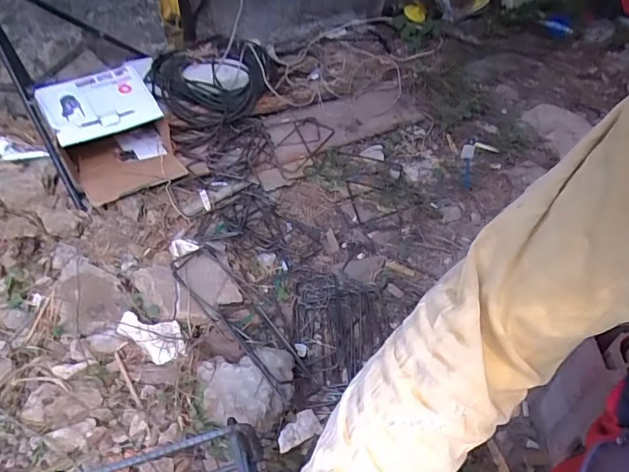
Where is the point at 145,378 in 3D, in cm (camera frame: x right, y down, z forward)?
(-27.6, 23.2, 75.5)

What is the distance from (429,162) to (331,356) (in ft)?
1.95

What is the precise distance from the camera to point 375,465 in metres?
0.30

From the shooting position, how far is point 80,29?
45.97 inches

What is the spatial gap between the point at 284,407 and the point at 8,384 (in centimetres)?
43.8

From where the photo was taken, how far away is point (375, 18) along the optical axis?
5.449 ft

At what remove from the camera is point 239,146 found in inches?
46.50

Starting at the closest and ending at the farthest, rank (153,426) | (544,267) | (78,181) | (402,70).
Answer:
(544,267) → (153,426) → (78,181) → (402,70)

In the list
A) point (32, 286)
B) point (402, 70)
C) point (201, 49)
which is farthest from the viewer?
point (402, 70)

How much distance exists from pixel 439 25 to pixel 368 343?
1.30 metres

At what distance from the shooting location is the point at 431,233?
1.00m

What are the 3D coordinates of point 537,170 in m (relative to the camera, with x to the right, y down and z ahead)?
(0.559, -0.164, 1.157)

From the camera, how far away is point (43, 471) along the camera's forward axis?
660 millimetres

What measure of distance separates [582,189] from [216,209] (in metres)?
0.84

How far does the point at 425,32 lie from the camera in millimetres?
1628

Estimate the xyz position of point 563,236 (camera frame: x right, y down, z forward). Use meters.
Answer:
(0.133, 0.000, 0.247)

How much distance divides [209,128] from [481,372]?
103.5 centimetres

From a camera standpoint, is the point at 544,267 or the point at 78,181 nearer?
the point at 544,267

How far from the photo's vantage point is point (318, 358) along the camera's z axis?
2.671 ft

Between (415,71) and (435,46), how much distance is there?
23.6 centimetres

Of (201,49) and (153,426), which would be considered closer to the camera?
(153,426)

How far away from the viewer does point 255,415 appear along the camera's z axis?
70.9 centimetres

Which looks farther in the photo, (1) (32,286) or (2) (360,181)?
(2) (360,181)
